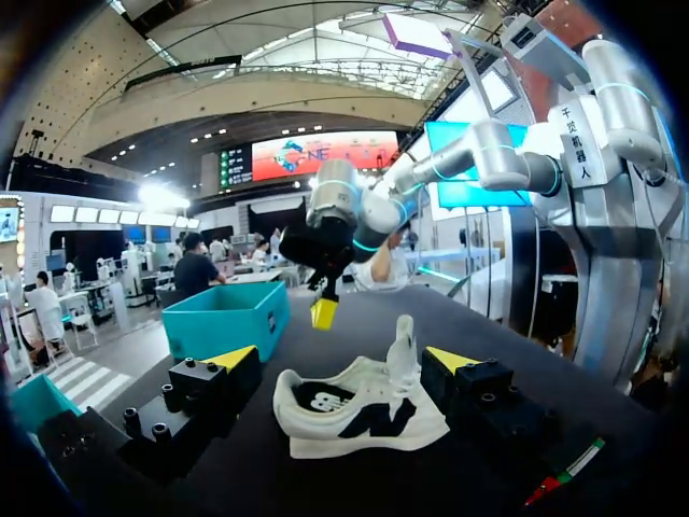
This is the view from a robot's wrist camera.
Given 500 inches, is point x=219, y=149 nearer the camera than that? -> yes
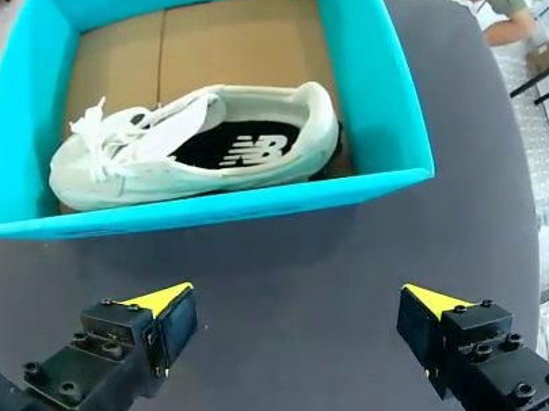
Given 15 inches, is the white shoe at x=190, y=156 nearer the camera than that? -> yes
